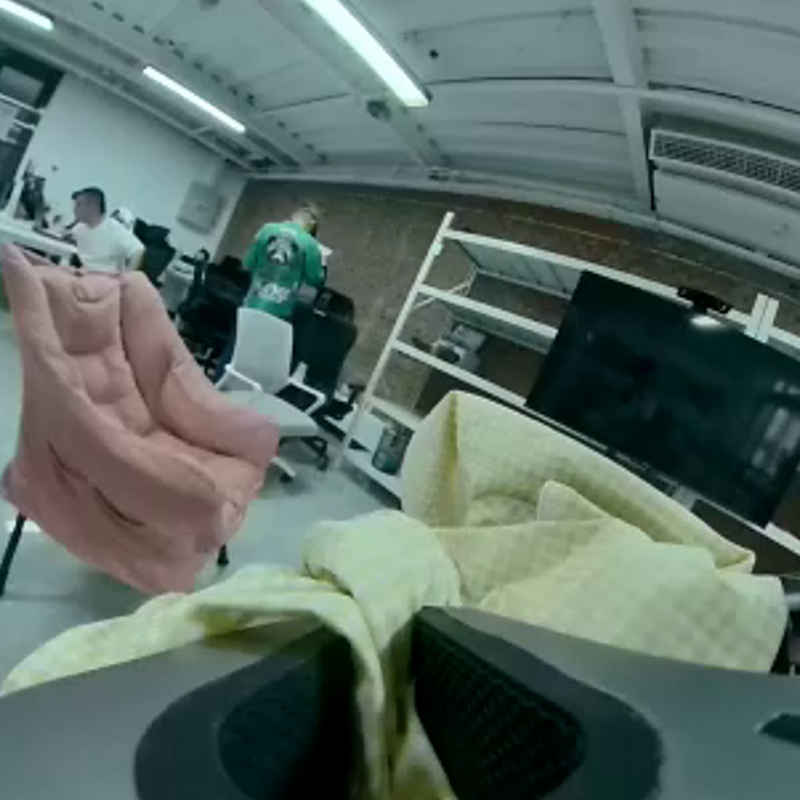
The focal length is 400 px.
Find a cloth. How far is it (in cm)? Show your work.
Location: (283, 261)
Opposite edges: (249, 257), (321, 283)
Size in the image = √((321 − 249)² + (283 − 257)²) = 77 px
Real size ≈ 52.0 cm
Depth = focal length × real size / size in the image = 400 × 52.0 / 77 = 270.1 cm
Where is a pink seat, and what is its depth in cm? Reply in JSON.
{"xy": [139, 469], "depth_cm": 67.0}
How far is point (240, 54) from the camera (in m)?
2.758
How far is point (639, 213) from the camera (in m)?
2.287
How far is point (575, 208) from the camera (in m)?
2.615
